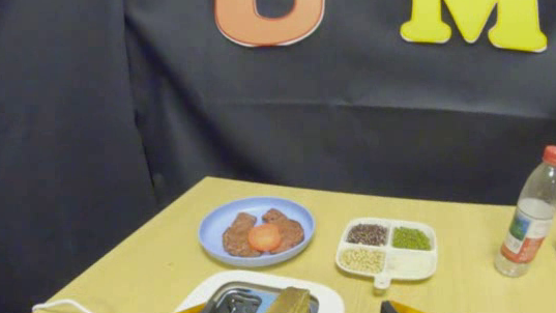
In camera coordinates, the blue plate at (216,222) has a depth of 0.607m.
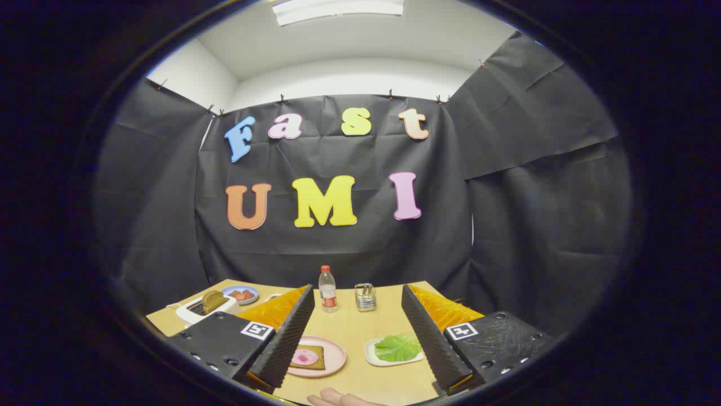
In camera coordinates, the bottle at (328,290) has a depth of 0.577m.
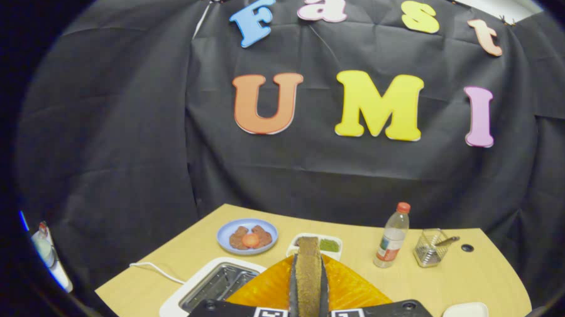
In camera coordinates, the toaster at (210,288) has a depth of 0.249m.
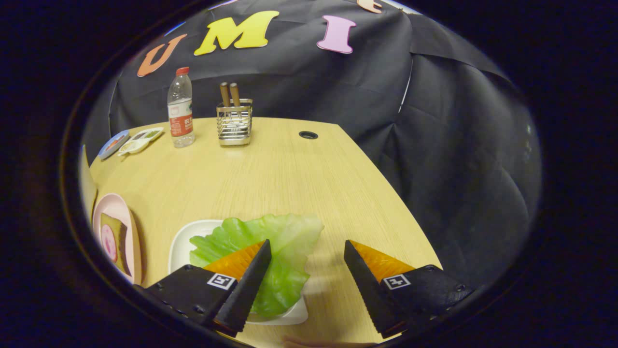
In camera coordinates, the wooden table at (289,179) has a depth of 0.280m.
